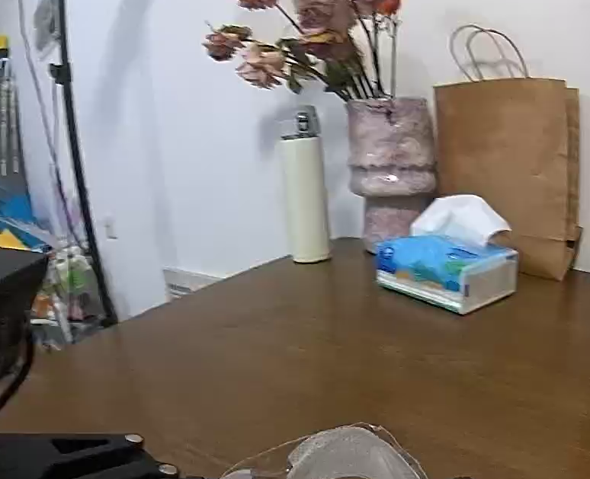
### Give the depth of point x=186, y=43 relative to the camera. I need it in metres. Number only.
1.082

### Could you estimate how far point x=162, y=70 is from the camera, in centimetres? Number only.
117.6

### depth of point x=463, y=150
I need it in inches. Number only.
24.5

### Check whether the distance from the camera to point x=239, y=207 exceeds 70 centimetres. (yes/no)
yes

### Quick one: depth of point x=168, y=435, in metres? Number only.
0.304

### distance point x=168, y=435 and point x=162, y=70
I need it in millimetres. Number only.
1092

